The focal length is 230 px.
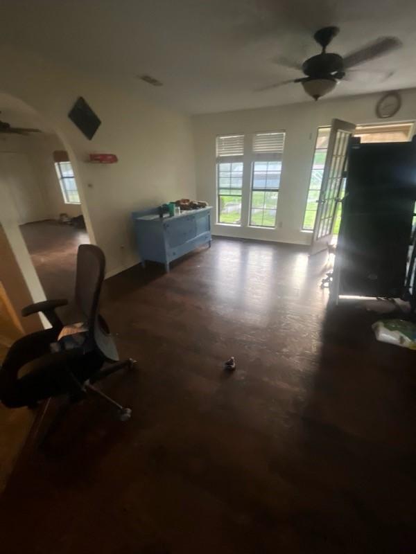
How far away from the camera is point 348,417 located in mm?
1454

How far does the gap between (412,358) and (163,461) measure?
205 centimetres

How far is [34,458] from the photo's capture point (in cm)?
128

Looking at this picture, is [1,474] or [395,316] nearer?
[1,474]

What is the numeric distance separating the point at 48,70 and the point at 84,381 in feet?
10.1

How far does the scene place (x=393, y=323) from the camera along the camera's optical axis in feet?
7.12

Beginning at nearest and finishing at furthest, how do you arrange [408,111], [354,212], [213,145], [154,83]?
[354,212]
[154,83]
[408,111]
[213,145]

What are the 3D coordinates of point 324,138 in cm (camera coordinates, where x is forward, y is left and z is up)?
(405, -205, 245)

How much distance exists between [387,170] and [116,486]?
310cm

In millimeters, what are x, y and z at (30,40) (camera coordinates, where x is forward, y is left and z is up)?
(1967, 1521, 2032)

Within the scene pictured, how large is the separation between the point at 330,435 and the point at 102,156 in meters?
3.62

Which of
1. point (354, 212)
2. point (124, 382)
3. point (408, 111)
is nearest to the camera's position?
point (124, 382)

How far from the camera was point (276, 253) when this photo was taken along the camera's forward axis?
428cm

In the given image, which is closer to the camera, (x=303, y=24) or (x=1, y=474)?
(x=1, y=474)

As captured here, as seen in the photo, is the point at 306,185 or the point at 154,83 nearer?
the point at 154,83

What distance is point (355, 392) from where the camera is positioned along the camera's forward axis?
1617mm

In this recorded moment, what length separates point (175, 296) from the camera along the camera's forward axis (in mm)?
2873

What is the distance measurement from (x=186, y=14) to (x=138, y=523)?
3.04 metres

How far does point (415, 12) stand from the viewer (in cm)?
161

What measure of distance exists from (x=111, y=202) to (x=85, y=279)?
7.63 feet

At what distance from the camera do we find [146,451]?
130 cm

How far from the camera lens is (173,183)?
457 centimetres

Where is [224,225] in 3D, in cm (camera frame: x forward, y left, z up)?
(538, -38, 121)
